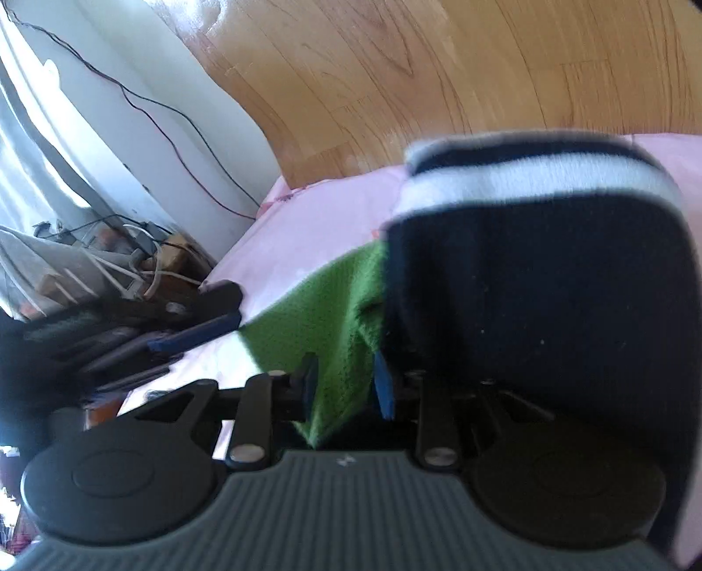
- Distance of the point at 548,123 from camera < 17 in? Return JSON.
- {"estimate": true}
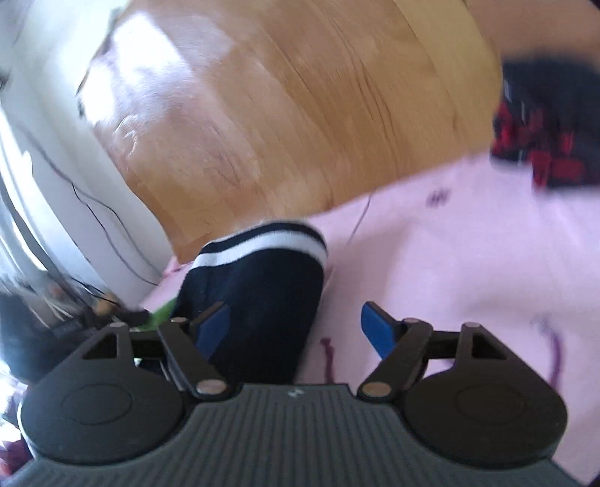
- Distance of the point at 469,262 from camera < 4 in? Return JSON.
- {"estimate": false}
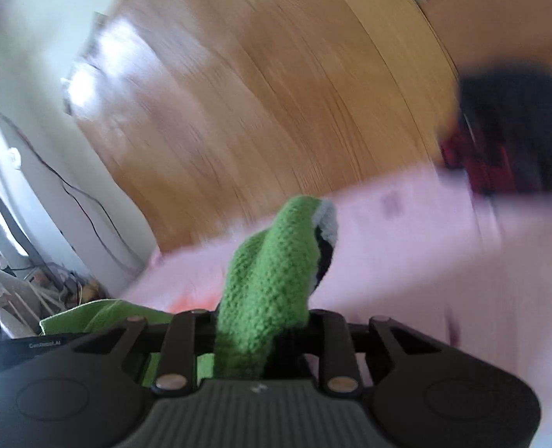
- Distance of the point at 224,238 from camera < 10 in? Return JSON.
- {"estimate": false}
